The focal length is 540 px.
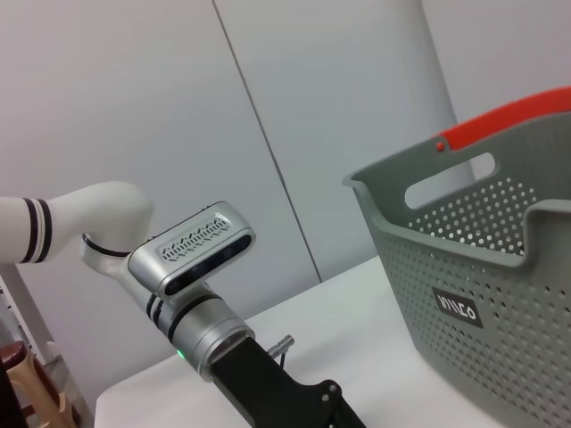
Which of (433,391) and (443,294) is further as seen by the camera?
(433,391)

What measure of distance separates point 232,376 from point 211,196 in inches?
16.63

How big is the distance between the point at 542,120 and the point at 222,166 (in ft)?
1.451

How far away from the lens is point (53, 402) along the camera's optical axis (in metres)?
2.096

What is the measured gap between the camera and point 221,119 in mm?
812

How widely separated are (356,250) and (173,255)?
48.5 cm

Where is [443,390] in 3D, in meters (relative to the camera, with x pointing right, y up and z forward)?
(0.136, -0.156, 0.487)

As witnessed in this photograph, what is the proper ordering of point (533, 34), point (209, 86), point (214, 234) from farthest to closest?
point (209, 86)
point (533, 34)
point (214, 234)

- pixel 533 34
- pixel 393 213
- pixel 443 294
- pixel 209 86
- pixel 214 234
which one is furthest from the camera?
pixel 209 86

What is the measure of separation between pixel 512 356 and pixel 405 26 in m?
0.644

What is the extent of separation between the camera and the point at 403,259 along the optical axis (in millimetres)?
457

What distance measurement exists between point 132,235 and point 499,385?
14.46 inches

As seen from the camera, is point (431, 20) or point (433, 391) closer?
point (433, 391)

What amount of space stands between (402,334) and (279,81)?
0.429 meters

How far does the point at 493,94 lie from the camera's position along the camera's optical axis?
77.2 cm

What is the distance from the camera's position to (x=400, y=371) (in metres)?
0.541

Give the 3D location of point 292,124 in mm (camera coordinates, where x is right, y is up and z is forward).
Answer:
(2, 143, 842)

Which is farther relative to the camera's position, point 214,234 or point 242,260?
point 242,260

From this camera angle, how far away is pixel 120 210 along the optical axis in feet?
1.776

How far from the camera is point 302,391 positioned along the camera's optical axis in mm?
424

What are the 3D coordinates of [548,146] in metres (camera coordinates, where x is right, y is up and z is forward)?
(0.278, 0.075, 0.589)

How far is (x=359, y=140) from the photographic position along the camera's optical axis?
0.874 m

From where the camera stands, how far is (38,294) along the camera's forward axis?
77.8 cm
